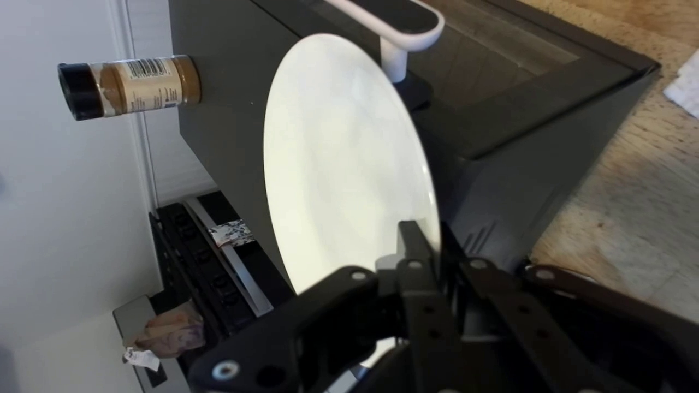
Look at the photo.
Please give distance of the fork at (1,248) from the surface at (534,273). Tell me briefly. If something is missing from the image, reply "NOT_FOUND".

NOT_FOUND

What distance is the white plate from the camera at? Use a full sentence. If something is missing from the image, reply "NOT_FOUND".

From where the picture was taken, the white plate is about 20.2 centimeters away.

How far does the camera sit from the surface at (568,84)? Use a full sentence.

The distance between the camera and the surface at (568,84) comes out to 21.4 centimeters.

Distance of the spice jar from the lens? Use a full sentence. If something is missing from the image, reply "NOT_FOUND".

The spice jar lies at roughly 32.6 centimeters from the camera.

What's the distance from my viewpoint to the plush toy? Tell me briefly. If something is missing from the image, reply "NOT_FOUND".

NOT_FOUND

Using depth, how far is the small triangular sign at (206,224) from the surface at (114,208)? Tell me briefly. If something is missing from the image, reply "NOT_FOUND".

NOT_FOUND

